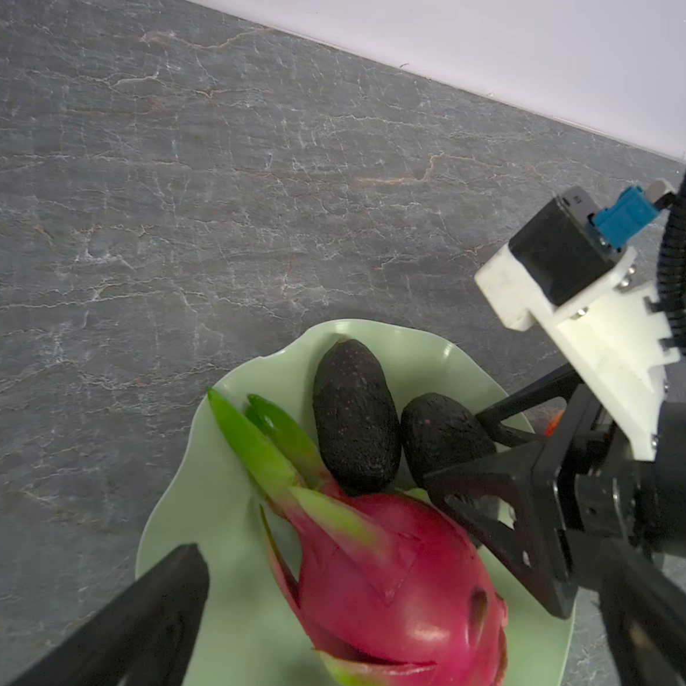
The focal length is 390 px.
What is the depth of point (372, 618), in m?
0.166
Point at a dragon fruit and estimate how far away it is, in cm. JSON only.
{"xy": [398, 608], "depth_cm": 16.6}
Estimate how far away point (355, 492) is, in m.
0.227
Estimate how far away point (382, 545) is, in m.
0.175
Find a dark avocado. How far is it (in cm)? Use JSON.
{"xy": [352, 399], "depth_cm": 22.1}
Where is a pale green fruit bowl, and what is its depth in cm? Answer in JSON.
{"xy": [254, 659], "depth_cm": 18.7}
